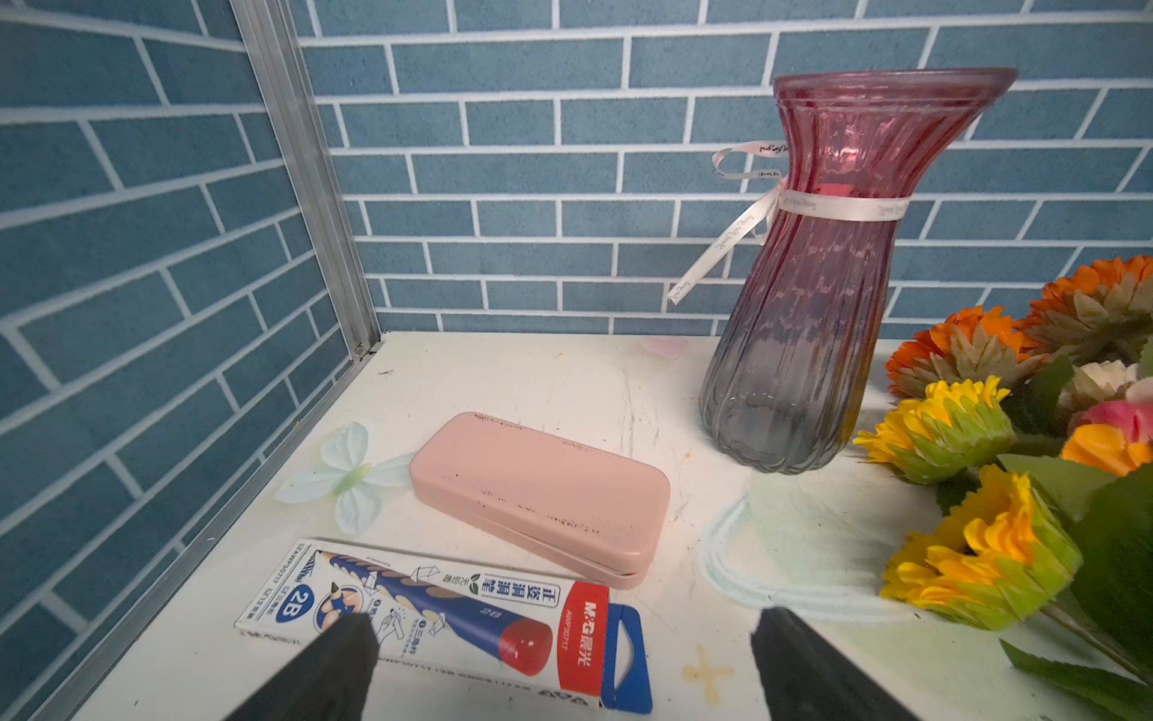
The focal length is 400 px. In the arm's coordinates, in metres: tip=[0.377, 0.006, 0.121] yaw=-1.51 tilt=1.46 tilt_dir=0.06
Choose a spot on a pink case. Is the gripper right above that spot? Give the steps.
Pink case: at (574, 501)
Spot straight below the gripper: below the image
Offset right in the image ≈ 0.006 m
Offset up in the image ≈ 0.109 m
Image right, in the arm's axes = (cos(yaw), sin(yaw)) = (cos(-1.51), sin(-1.51)) = (0.061, -0.998)
Image up, in the arm's axes = (-sin(yaw), cos(yaw)) = (0.998, 0.061)
Move = offset right × image right + offset up × image up = 0.006 × (0.061, -0.998) + 0.109 × (0.998, 0.061) = (0.109, 0.001) m
New position = tip + move = (0.377, 0.006) + (0.109, 0.001) = (0.486, 0.007) m
Length of the move = √(0.109² + 0.001²) = 0.109 m
Lined up (within 0.02 m)? 0.109 ≥ 0.02, so no
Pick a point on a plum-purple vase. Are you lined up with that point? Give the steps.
Plum-purple vase: at (871, 126)
Spot straight below the gripper: below the image
Offset right in the image ≈ 0.135 m
Offset up in the image ≈ 0.155 m
Image right, in the arm's axes = (cos(yaw), sin(yaw)) = (cos(-1.51), sin(-1.51)) = (0.061, -0.998)
Image up, in the arm's axes = (-sin(yaw), cos(yaw)) = (0.998, 0.061)
Move = offset right × image right + offset up × image up = 0.135 × (0.061, -0.998) + 0.155 × (0.998, 0.061) = (0.163, -0.125) m
New position = tip + move = (0.377, 0.006) + (0.163, -0.125) = (0.540, -0.119) m
Length of the move = √(0.163² + (-0.125)²) = 0.205 m
Lined up (within 0.02 m)? 0.205 ≥ 0.02, so no
